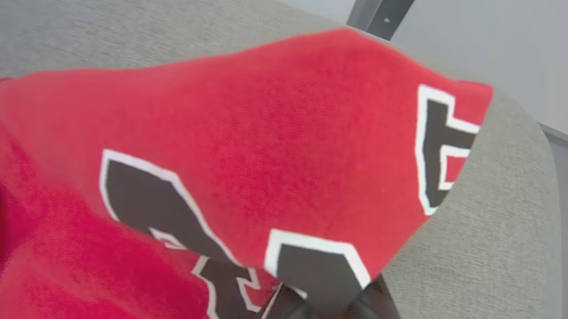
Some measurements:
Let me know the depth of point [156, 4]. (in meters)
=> 0.269
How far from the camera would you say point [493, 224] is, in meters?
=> 0.258
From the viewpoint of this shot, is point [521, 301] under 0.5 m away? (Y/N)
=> Y.
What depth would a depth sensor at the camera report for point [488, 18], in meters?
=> 0.498
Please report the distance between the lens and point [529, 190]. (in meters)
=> 0.281
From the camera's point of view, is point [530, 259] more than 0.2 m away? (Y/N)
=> Y.
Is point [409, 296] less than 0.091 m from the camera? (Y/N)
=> N.
